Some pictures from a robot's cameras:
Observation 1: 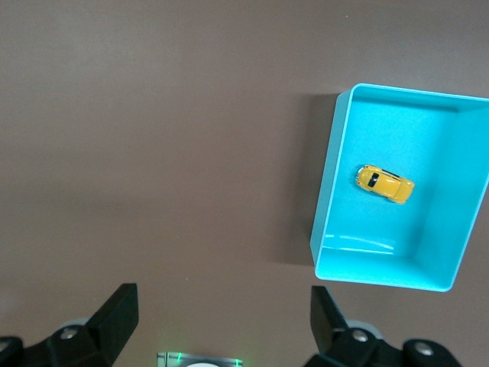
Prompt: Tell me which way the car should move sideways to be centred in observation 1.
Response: left

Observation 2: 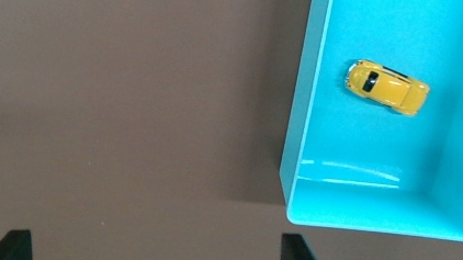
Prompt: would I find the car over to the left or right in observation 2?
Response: right

